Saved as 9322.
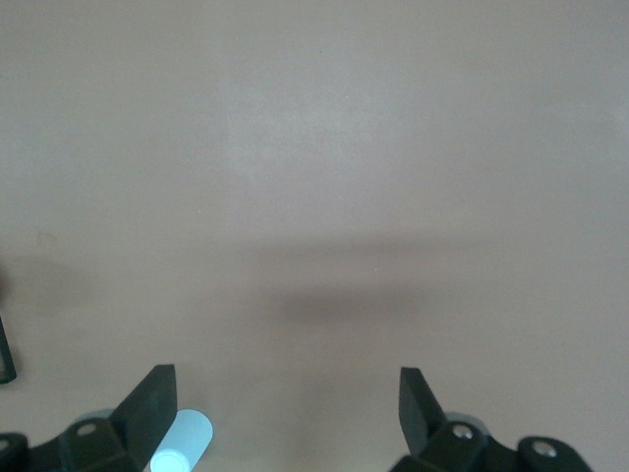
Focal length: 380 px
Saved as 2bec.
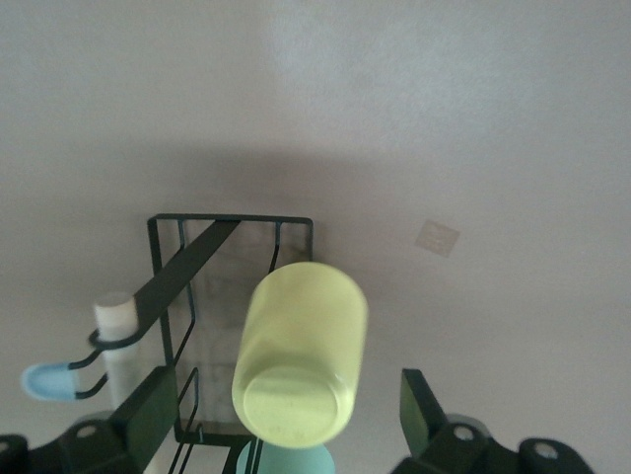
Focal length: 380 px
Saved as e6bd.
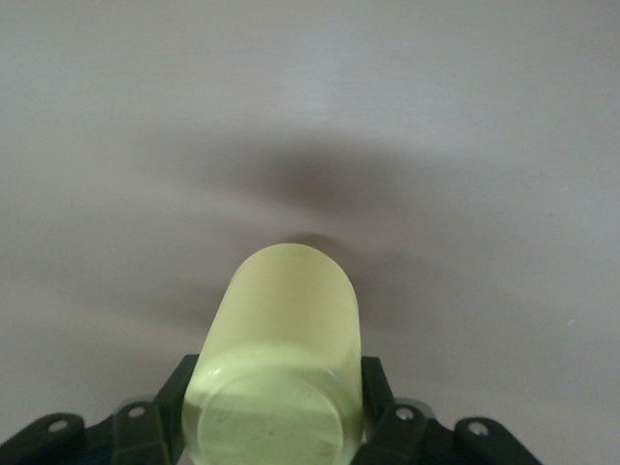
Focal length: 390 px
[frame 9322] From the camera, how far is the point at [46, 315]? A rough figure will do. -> 58 centimetres.
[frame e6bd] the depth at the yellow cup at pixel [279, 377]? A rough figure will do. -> 11 centimetres.
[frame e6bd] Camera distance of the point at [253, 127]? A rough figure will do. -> 23 centimetres.
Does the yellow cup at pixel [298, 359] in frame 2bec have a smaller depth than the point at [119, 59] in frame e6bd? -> Yes.
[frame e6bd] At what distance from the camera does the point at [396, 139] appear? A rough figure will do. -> 22 centimetres.
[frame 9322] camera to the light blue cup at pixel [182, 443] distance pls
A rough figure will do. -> 55 centimetres.
